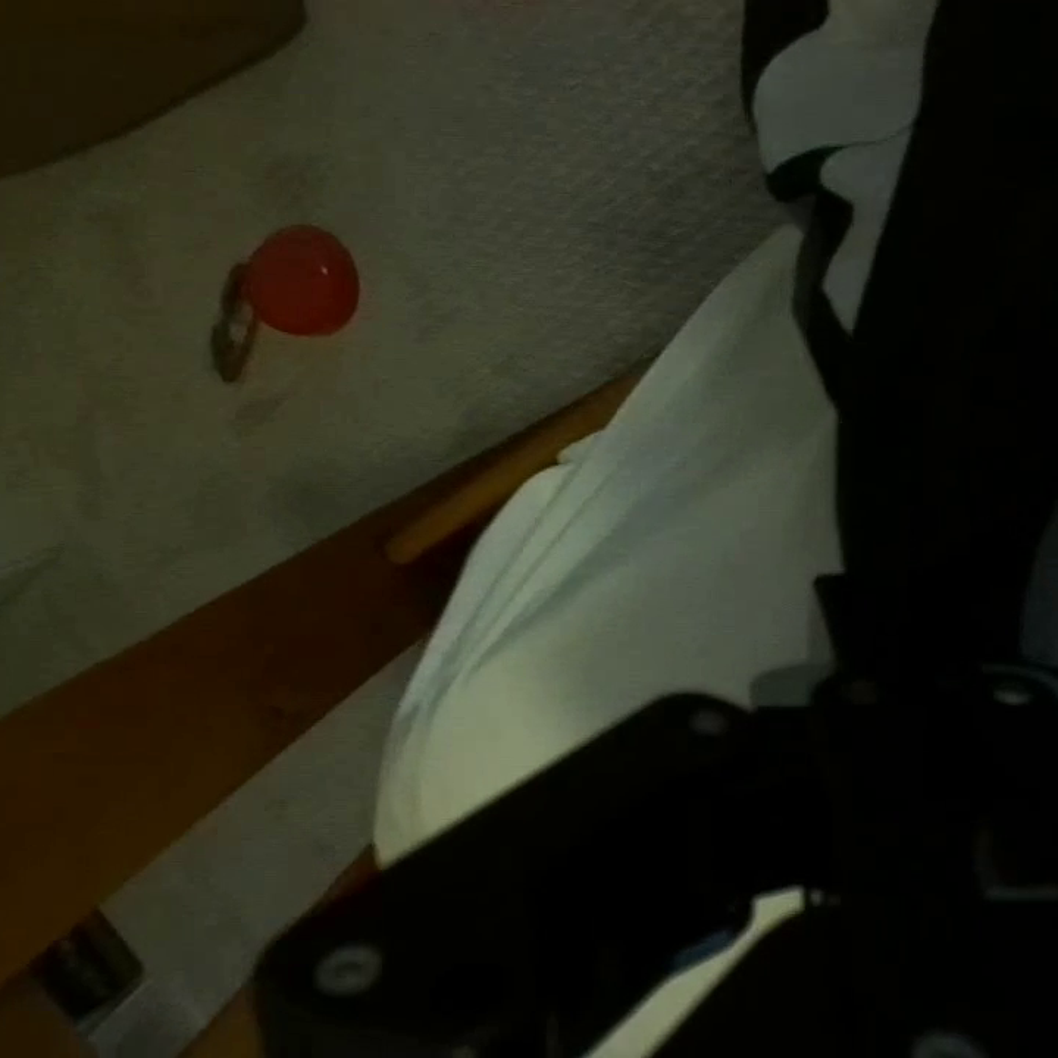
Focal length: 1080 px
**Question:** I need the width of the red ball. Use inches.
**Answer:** Looks like 4.6in.

